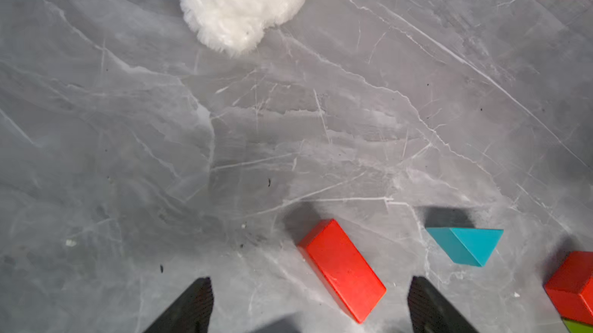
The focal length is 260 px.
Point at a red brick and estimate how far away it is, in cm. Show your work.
Pixel: (342, 270)
Endpoints: (323, 285), (363, 256)
Span in pixels = sqrt((363 - 323)^2 + (285 - 256)^2) = 49 px
Physical span: about 3.2 cm
Depth = focal length * physical span / span in pixels = 260 * 3.2 / 49 = 17.0 cm
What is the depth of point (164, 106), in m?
0.201
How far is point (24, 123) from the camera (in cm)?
17.4
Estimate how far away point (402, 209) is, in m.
0.229
